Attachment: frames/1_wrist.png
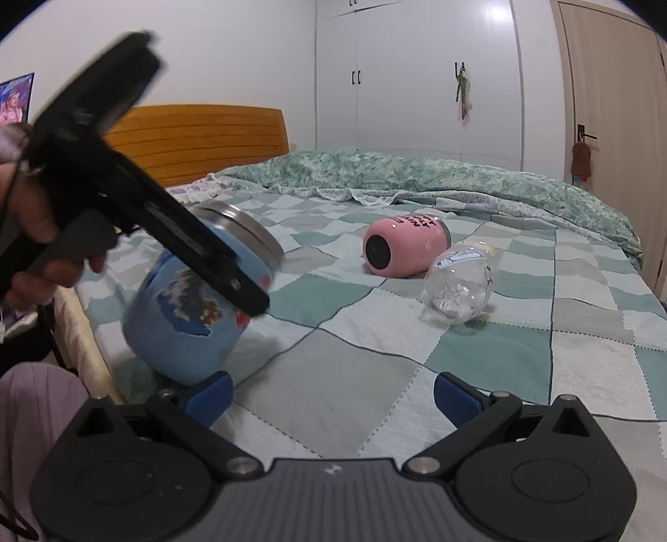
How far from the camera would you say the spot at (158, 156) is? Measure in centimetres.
143.3 cm
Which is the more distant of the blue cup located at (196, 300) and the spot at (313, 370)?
the spot at (313, 370)
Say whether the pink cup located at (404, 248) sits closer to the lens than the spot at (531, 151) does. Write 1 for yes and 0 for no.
1
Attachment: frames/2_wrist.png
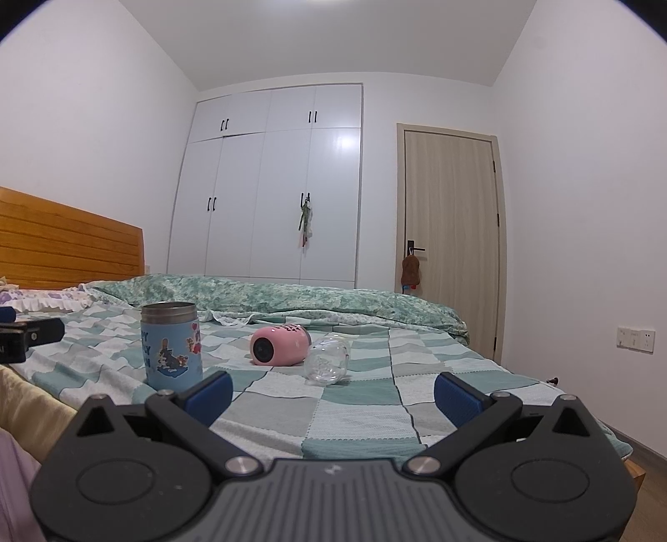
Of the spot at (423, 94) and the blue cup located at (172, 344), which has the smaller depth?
the blue cup located at (172, 344)
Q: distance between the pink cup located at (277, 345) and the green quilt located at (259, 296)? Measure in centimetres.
79.5 cm
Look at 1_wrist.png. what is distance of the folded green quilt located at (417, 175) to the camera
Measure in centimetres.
100.0 cm
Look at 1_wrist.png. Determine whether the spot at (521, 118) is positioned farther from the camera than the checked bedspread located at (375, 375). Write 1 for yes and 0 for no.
1
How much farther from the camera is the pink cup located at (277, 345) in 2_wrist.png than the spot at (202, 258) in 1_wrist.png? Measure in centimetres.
40.8 cm
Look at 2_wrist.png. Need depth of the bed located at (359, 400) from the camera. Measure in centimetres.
37.8 cm
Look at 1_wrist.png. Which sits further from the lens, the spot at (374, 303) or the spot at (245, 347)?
the spot at (374, 303)
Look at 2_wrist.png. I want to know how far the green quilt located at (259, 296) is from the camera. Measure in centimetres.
130.2 cm
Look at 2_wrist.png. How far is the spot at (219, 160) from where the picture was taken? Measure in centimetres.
256.8 cm
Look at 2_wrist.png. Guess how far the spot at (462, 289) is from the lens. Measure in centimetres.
231.6 cm
